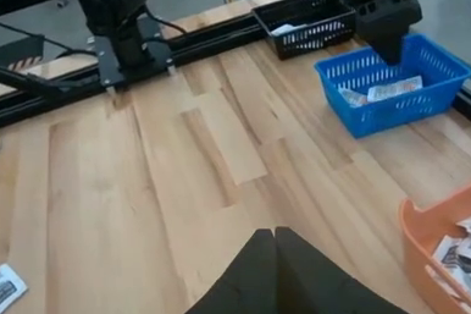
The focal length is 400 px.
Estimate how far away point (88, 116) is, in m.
0.629
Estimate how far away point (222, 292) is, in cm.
6.8
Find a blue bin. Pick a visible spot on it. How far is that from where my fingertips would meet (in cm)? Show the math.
Where the fingertips would meet: pixel (275, 244), depth ≈ 10.9 cm
Blue bin: pixel (355, 70), depth ≈ 53.6 cm
Ahead = object depth − fingertip depth = 53.6 − 10.9 = 42.7 cm
Right of the fingertips ≈ 15.1 cm
Down from the fingertips ≈ -16.4 cm
Straight-line distance = √(ahead² + right² + down²) = √(42.7² + 15.1² + (-16.4)²) = 48.2 cm
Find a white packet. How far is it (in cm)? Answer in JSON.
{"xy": [0, 290], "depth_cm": 42.5}
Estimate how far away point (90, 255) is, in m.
0.438
